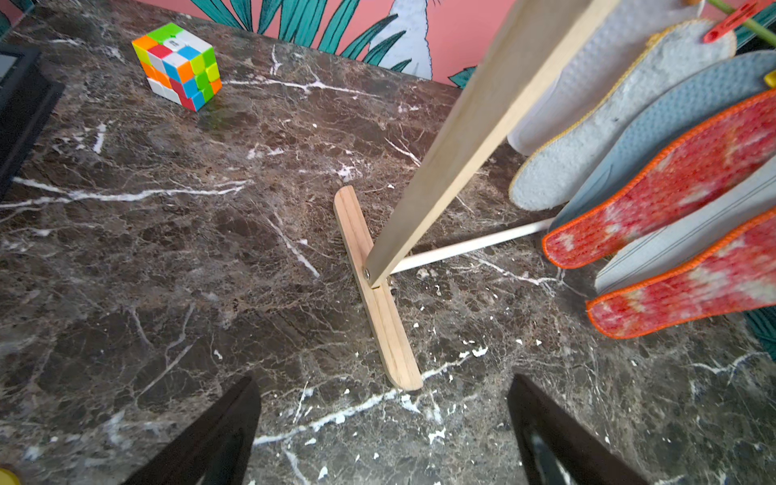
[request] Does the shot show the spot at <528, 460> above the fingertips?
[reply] no
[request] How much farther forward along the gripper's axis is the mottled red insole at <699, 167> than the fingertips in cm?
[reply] 17.8
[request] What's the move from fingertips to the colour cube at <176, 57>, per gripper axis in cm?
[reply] 22.4 to the left, 11.6 up and 28.6 forward
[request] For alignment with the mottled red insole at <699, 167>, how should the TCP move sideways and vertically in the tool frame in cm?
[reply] 28.3 to the right and 2.9 up
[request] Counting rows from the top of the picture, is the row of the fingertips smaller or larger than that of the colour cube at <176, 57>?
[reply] larger
